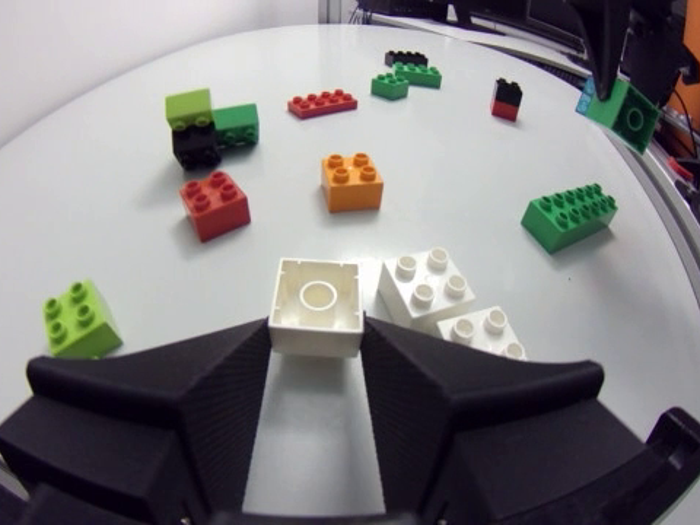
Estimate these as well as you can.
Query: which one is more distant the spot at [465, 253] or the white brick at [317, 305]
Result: the spot at [465, 253]
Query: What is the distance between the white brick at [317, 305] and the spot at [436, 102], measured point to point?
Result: 12.6 inches
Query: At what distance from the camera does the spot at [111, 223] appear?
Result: 6.8 inches
